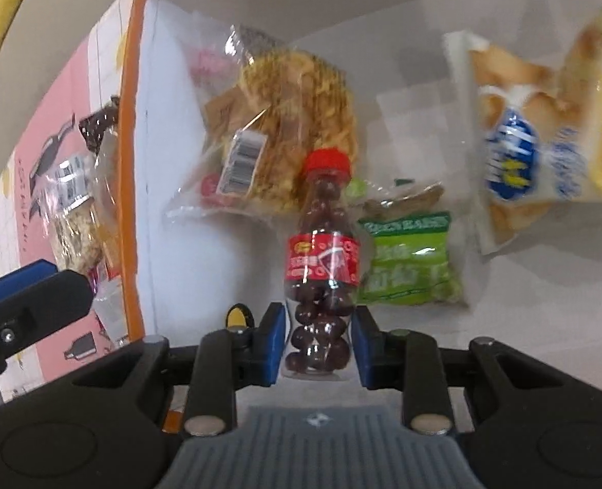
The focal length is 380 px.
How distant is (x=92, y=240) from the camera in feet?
1.10

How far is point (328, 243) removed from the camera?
147 mm

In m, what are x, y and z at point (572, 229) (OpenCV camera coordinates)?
(0.135, -0.006, 0.157)

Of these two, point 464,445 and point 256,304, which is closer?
point 464,445

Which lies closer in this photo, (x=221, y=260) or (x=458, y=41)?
(x=458, y=41)

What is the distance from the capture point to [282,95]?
6.74 inches

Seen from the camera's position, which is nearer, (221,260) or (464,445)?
(464,445)

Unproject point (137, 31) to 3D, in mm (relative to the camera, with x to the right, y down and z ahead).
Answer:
(-81, -102, 154)

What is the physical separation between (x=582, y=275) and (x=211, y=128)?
205mm

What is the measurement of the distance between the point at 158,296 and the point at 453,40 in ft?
0.56

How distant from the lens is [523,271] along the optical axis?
17.1 centimetres

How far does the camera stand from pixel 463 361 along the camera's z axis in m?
0.09

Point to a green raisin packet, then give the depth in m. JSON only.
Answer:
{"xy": [407, 267], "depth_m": 0.165}

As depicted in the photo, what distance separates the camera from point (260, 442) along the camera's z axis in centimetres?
5.2

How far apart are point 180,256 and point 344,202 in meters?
0.08

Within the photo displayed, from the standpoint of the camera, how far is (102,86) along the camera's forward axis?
0.36 metres

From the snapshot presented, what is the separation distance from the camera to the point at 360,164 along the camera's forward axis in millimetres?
212

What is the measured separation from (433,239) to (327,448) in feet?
0.41
